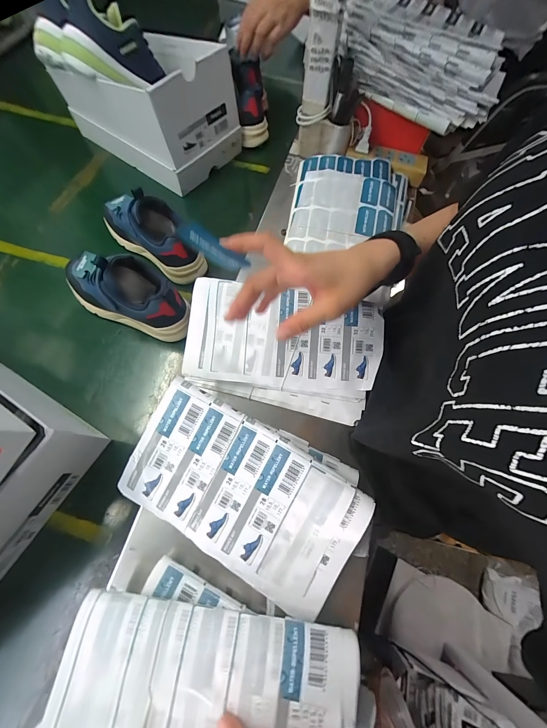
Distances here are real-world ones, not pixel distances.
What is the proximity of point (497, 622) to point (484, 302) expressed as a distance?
3.544 feet

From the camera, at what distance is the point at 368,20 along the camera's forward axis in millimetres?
423

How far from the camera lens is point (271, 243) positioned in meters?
0.232

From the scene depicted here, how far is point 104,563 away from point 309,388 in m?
0.321

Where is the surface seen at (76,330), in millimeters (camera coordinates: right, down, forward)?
(-742, -127, 1033)

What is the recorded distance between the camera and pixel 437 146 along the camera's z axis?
2.642 feet

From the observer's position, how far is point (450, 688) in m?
0.585

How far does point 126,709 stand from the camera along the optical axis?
0.735ft

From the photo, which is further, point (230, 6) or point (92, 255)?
point (230, 6)

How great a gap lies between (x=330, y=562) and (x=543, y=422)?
25.3 centimetres

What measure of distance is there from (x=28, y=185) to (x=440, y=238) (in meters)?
1.156

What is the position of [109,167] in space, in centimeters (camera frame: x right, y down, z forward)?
(-37.2, -44.6, 61.8)

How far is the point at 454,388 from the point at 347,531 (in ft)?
0.646

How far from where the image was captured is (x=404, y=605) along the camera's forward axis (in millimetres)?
753

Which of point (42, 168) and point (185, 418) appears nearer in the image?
point (185, 418)

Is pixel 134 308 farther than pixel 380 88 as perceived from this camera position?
No

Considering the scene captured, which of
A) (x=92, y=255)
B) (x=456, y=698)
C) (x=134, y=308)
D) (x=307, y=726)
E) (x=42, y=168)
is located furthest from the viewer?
(x=42, y=168)

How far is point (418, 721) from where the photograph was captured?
0.582m

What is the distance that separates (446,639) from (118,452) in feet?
3.118

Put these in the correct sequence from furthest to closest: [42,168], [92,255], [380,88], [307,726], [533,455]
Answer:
[42,168], [380,88], [92,255], [307,726], [533,455]

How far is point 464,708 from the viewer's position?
0.569 meters

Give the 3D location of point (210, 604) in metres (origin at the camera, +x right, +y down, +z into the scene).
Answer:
(-0.063, 0.240, 0.275)

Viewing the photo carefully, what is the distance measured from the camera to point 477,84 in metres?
0.408
